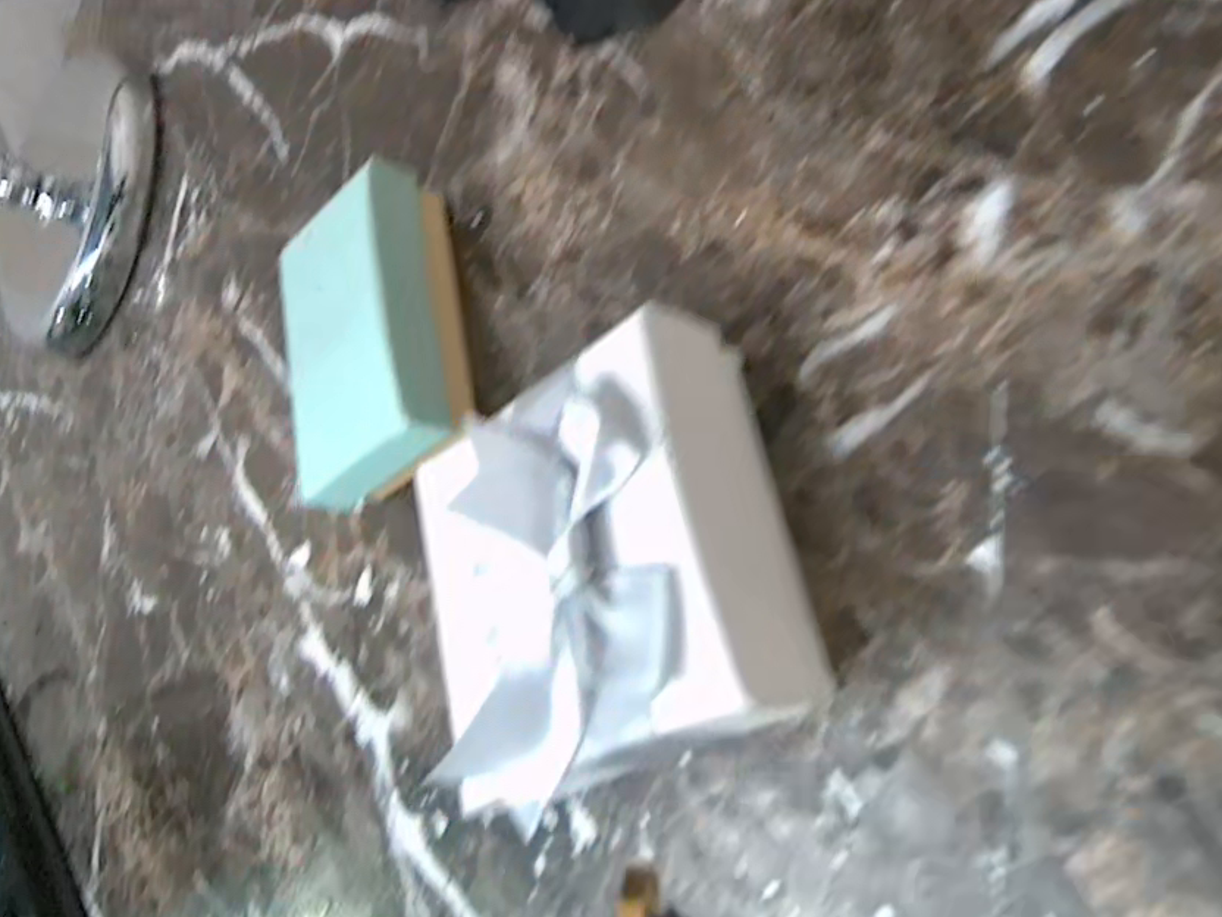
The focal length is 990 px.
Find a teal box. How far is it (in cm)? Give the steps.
Pixel: (366, 263)
Edge pixels: (358, 172), (386, 488)
Size in the image = √((386 − 358)² + (488 − 172)²) = 317 px
Actual size ≈ 8.5 cm
Depth = focal length × actual size ÷ size in the image = 990 × 8.5 ÷ 317 = 26.5 cm
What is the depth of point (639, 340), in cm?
19.1
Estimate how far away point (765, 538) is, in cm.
19.4
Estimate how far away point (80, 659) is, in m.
0.435
